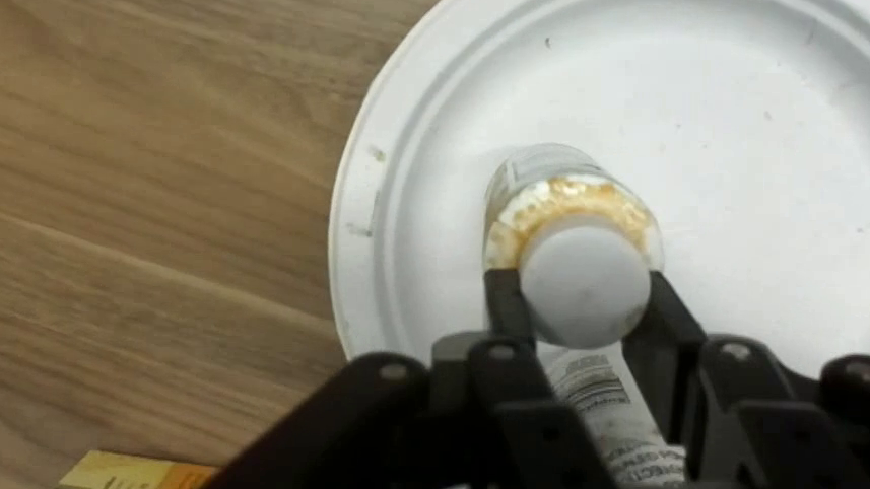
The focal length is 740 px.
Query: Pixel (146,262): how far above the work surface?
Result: Approx. 0 mm.
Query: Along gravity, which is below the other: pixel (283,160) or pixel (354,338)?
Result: Pixel (283,160).
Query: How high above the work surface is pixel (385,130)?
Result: Approx. 20 mm.
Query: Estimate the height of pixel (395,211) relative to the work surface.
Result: Approx. 15 mm.
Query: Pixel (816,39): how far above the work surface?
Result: Approx. 16 mm.
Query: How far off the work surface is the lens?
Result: Approx. 255 mm.
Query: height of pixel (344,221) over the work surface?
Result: Approx. 21 mm.
